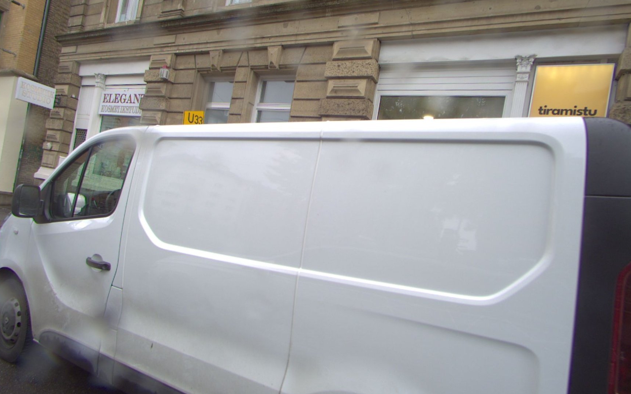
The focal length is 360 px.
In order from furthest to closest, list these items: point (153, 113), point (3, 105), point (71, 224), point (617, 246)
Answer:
point (3, 105), point (153, 113), point (71, 224), point (617, 246)

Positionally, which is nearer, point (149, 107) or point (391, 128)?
point (391, 128)

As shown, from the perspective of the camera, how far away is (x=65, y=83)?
437 inches

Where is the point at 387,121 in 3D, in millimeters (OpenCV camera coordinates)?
(274, -276, 1392)

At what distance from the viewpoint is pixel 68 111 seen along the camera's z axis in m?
11.1

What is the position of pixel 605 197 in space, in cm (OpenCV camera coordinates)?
(90, 0, 113)

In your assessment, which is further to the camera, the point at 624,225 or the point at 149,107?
the point at 149,107

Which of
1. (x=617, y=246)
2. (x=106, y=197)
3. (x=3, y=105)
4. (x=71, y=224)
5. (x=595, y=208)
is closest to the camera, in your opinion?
(x=617, y=246)

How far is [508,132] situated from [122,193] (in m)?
2.10

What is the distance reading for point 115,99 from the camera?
33.7ft

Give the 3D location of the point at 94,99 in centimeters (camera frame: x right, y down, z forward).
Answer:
(-640, -271, 1055)

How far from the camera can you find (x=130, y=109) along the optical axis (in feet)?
32.4

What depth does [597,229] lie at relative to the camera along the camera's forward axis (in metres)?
1.13

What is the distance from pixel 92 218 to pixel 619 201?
8.73 feet

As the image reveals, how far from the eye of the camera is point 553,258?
1209 millimetres

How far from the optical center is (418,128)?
130 centimetres

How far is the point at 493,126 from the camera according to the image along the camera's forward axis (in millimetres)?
1186

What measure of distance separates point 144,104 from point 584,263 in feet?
32.7

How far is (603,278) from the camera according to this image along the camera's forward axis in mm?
1104

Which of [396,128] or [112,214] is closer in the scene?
[396,128]

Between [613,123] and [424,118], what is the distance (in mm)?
589

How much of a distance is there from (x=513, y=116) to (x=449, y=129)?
206 millimetres

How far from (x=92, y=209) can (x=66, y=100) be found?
10.7m
